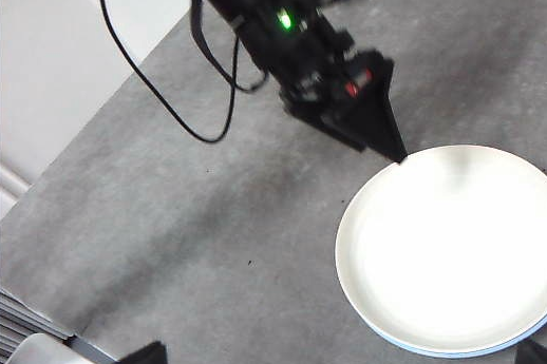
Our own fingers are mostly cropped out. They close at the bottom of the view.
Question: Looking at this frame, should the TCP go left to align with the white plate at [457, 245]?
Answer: No.

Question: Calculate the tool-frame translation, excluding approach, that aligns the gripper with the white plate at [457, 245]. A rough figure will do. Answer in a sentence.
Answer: Aligning the claw with the white plate at [457, 245] in the end effector's frame takes 4 inches right and 4 inches down.

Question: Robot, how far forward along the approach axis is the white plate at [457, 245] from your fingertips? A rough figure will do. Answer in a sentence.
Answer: To be level with the white plate at [457, 245], the gripper must still advance 12 inches.

